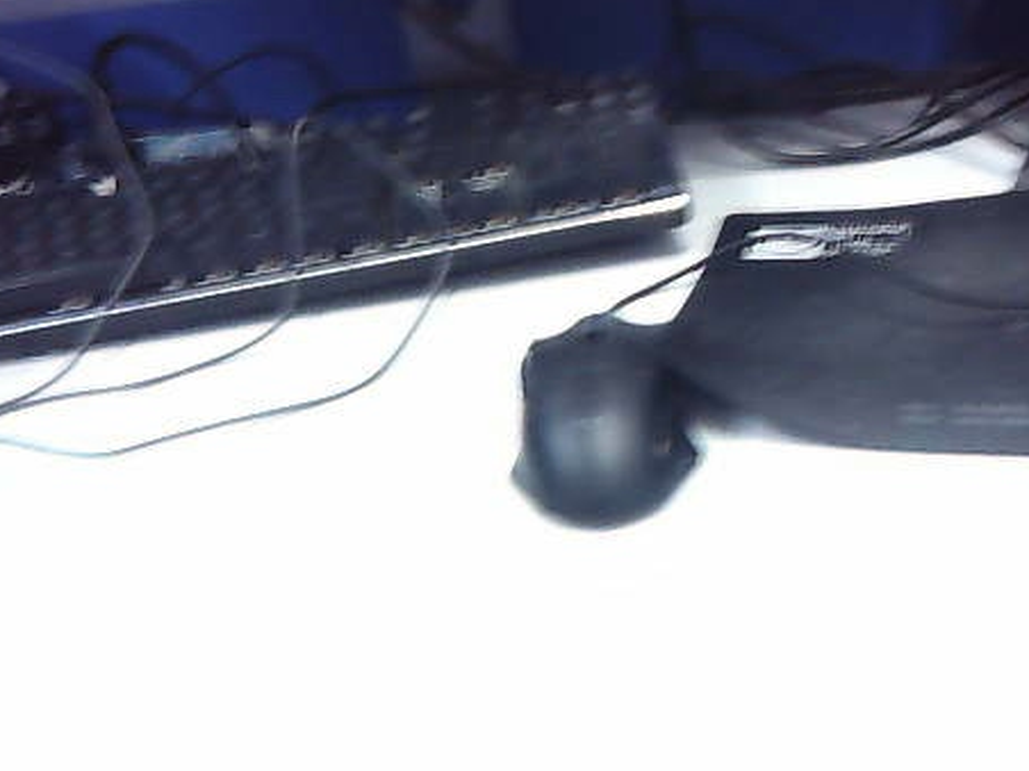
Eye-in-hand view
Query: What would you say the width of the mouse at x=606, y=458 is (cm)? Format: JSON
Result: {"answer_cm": 5.9}
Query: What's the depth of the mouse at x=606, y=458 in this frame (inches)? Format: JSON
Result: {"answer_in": 13.3}
